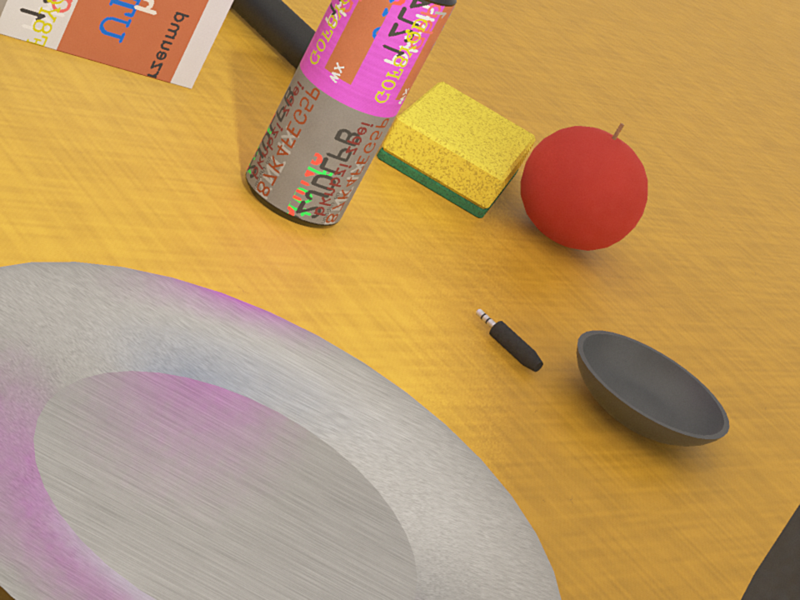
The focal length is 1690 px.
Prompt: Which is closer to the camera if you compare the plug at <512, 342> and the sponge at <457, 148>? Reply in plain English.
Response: Looks like the plug.

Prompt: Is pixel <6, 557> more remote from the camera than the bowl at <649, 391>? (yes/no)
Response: no

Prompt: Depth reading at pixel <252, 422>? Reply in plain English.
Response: 64.1 centimetres or so.

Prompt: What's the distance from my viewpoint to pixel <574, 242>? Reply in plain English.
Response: It's 96.5 centimetres away.

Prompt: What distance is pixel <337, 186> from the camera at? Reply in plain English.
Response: 82.0 centimetres.

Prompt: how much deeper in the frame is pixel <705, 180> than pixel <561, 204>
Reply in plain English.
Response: It's 30.8 centimetres farther away.

